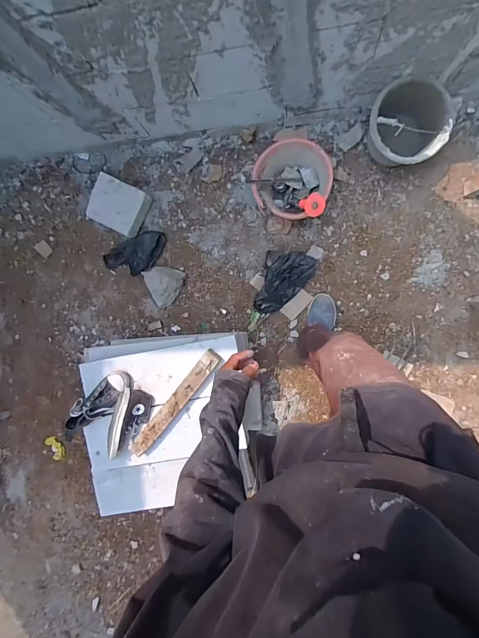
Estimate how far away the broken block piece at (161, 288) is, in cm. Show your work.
Edge pixels: (142, 275), (186, 275)
Physical span ≈ 18.6 cm
Span in the image = 186 − 142 = 44 px
Focal length ≈ 330 px
Depth = focal length × physical span ÷ span in the image = 330 × 18.6 ÷ 44 = 139.5 cm
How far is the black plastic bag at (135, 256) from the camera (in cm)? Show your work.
Edge pixels: (106, 267), (165, 235)
Physical span ≈ 28.6 cm
Span in the image = √((165 − 106)² + (267 − 235)²) = 67 px
Depth = focal length × physical span ÷ span in the image = 330 × 28.6 ÷ 67 = 140.9 cm
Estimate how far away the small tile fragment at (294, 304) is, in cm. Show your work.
Edge pixels: (308, 293), (285, 316)
Physical span ≈ 13.4 cm
Span in the image = √((308 − 285)² + (316 − 293)²) = 33 px
Depth = focal length × physical span ÷ span in the image = 330 × 13.4 ÷ 33 = 134.0 cm
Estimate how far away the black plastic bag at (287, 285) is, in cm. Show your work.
Edge pixels: (290, 251), (273, 313)
Physical span ≈ 25.8 cm
Span in the image = √((290 − 273)² + (313 − 251)²) = 64 px
Depth = focal length × physical span ÷ span in the image = 330 × 25.8 ÷ 64 = 133.0 cm
